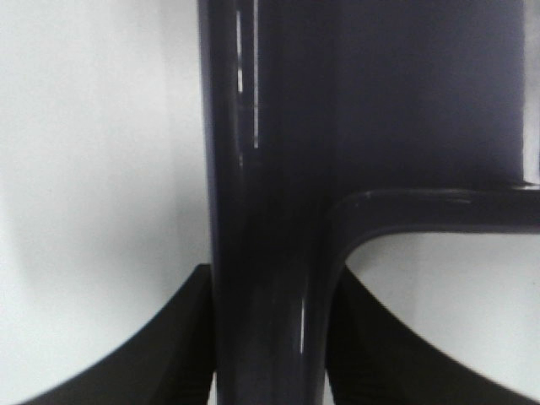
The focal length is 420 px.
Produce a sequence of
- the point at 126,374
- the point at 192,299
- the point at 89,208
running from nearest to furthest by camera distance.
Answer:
the point at 126,374, the point at 192,299, the point at 89,208

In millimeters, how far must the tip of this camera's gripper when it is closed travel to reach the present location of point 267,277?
11

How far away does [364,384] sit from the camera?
8.0cm

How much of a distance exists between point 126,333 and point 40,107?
3.19 inches

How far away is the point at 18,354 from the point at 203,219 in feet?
0.292

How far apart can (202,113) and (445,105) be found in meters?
0.069

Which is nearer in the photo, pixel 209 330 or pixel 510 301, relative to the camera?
pixel 209 330

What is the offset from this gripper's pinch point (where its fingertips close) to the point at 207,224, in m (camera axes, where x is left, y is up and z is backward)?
(0.019, 0.019, -0.014)

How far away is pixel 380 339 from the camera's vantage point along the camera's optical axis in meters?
0.079

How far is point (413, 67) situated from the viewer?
11.4 cm

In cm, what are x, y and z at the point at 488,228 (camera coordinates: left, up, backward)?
(-6.7, -1.3, -12.8)

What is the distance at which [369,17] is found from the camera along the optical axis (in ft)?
0.363

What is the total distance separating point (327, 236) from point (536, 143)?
6.5 cm

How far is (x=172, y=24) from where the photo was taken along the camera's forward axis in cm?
11.4

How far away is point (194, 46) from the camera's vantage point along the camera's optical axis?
0.380 feet

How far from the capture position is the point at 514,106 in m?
0.118

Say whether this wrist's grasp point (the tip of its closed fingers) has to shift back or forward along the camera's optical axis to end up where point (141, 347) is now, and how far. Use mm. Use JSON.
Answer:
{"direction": "back", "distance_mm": 45}

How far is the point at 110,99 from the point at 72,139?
0.70 inches

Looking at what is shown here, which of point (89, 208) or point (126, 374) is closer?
point (126, 374)

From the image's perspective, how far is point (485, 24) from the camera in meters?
0.111

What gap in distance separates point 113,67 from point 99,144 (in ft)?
0.077

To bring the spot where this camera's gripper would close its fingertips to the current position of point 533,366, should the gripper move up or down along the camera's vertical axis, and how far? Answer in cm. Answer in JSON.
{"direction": "down", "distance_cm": 3.4}

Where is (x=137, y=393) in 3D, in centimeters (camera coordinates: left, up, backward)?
(1.9, -3.1, -6.1)

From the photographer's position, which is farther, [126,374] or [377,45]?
[377,45]

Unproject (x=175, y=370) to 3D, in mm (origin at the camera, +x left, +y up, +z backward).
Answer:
(15, -31, -69)

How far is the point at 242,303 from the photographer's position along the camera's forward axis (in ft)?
0.434

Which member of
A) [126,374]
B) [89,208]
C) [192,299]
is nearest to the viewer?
[126,374]
